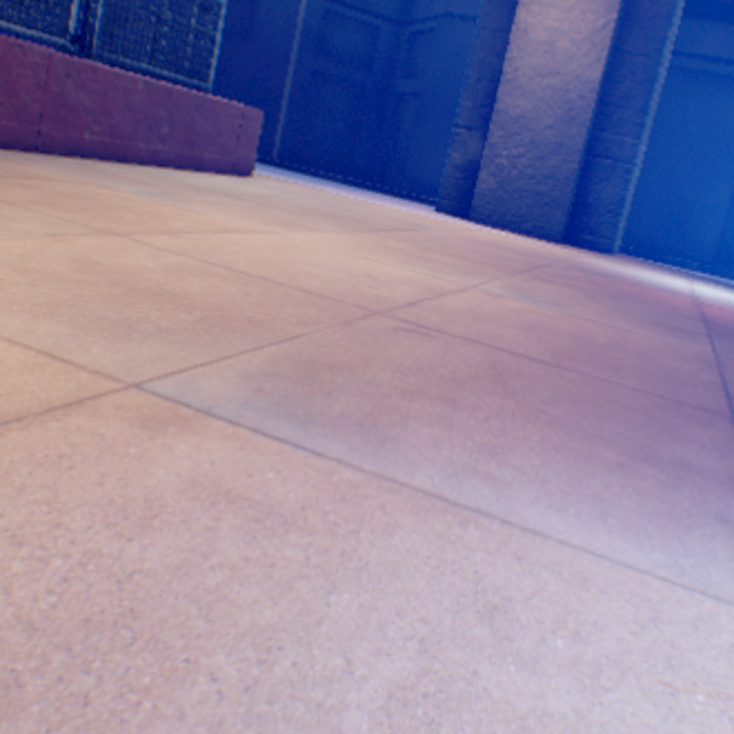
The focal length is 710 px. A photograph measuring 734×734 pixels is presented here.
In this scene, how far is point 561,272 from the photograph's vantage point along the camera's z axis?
21.7 feet

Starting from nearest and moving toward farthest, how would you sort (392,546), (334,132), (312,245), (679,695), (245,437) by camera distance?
1. (679,695)
2. (392,546)
3. (245,437)
4. (312,245)
5. (334,132)

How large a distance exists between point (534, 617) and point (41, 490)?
85 centimetres

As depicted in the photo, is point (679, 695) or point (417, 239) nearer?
point (679, 695)

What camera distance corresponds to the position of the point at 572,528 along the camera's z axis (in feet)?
4.97

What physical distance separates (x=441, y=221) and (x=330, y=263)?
603 centimetres

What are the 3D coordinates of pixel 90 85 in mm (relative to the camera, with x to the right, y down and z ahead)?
(-2635, -2755, 6978)

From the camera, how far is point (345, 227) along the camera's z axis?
20.7ft

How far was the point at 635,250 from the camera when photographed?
19.1 meters

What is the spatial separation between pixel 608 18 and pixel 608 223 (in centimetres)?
305

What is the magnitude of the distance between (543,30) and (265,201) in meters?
5.82

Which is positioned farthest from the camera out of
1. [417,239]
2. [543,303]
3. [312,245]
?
[417,239]

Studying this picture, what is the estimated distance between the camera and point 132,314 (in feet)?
7.87

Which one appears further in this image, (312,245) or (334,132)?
(334,132)

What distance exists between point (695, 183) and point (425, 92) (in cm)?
908

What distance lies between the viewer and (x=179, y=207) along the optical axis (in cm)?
521

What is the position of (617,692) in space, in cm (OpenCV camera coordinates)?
(37, 46, 105)

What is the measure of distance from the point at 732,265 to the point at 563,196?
49.8 feet

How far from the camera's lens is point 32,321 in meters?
2.14

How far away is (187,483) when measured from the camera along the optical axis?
141 centimetres

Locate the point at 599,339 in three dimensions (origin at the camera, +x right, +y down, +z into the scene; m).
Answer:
(1.25, -0.16, 3.67)

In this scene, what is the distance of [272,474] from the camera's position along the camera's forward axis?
150 centimetres
